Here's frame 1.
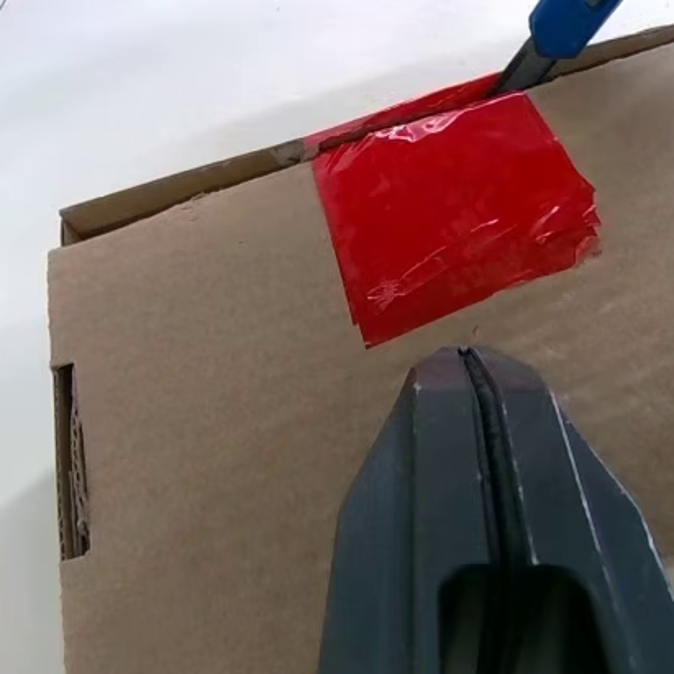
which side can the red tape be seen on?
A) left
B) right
B)
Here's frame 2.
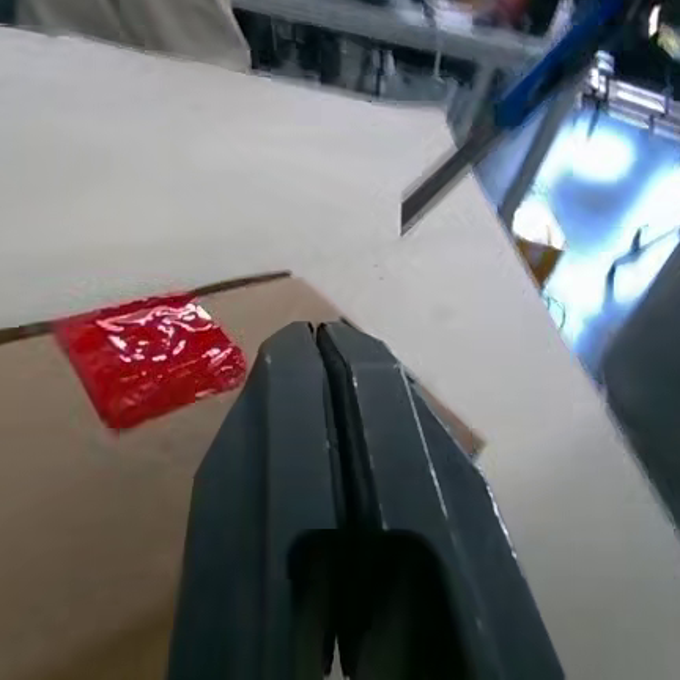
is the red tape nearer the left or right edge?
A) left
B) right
A)
